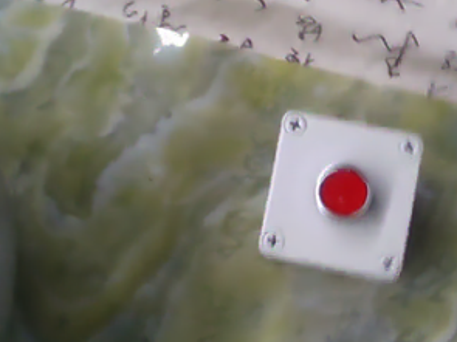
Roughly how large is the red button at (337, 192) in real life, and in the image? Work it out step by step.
True size ≈ 2.5 cm
Edges: (318, 192), (369, 192)
Size in pixels = 369 − 318 = 51 px
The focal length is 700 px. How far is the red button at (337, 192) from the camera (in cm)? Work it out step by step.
Depth = focal length × true size / size in pixels = 700 × 2.5 / 51 = 34.3 cm
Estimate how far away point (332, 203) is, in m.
0.341
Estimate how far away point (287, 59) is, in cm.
44.0
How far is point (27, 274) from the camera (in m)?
0.423
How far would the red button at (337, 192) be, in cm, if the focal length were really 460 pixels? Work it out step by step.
Depth = focal length × true size / size in pixels = 460 × 2.5 / 51 = 22.5 cm
